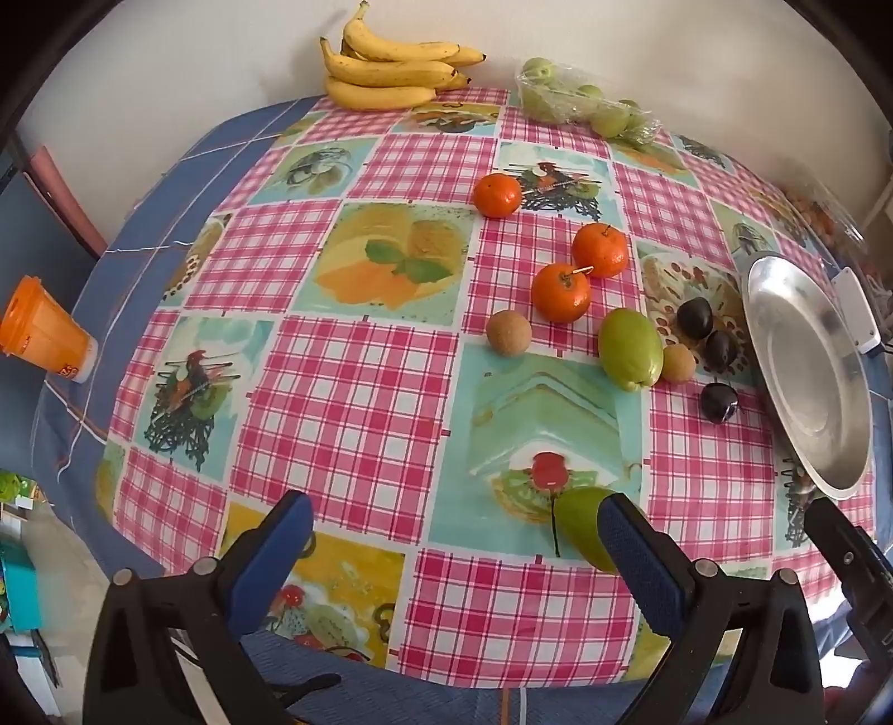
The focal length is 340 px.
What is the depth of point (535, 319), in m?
0.210
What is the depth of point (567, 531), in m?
0.156
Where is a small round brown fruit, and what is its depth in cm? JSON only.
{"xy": [509, 333], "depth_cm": 18.2}
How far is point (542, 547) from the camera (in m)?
0.160
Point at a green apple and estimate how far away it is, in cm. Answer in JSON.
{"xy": [630, 348], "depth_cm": 16.6}
